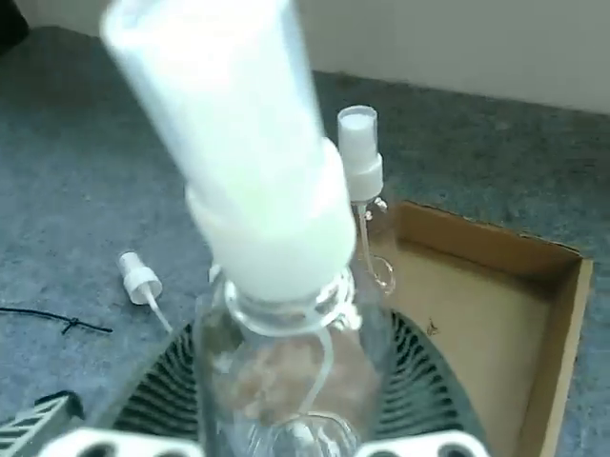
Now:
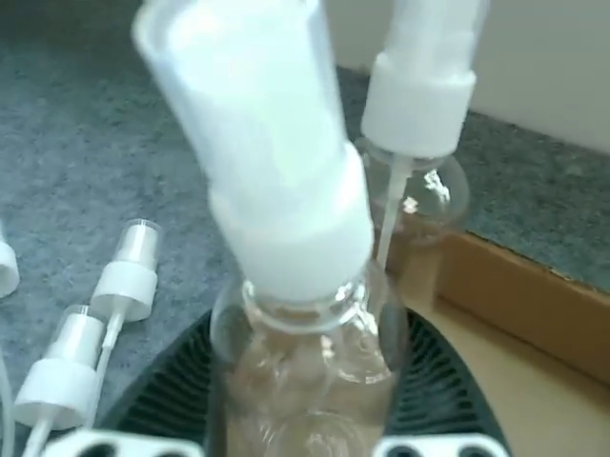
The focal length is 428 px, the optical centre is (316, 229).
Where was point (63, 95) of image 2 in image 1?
[132, 147]
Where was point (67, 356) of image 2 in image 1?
hidden
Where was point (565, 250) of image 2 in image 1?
[494, 190]
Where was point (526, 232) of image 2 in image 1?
[467, 183]
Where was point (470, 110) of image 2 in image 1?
[425, 88]
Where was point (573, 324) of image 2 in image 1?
[483, 244]
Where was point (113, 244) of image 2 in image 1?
[204, 248]
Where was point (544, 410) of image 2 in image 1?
[475, 296]
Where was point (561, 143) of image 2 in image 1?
[496, 101]
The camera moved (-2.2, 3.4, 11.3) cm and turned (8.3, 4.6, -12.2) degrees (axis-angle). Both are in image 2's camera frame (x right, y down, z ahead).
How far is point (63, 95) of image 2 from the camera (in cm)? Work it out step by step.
Same point in image 1: (132, 147)
Lens distortion: small
Without the rotation = (132, 147) rotated by (-8.3, -4.6, 12.2) degrees = (111, 167)
Shift in y = 167 − 95 = 72 px
Pixels from centre = 167 − 229 = -62 px
Depth = (focal length × move down − pixels from centre × move ahead) ÷ shift = (428 × 3.4 − (-62) × 11.3) ÷ 72 = (1455.2 − (-700.6)) ÷ 72 = 2155.8 ÷ 72 = 29.9 cm
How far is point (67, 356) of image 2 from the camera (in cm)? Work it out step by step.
Same point in image 1: hidden, so can't triangulate
Estimated depth ≈ 15.3 cm
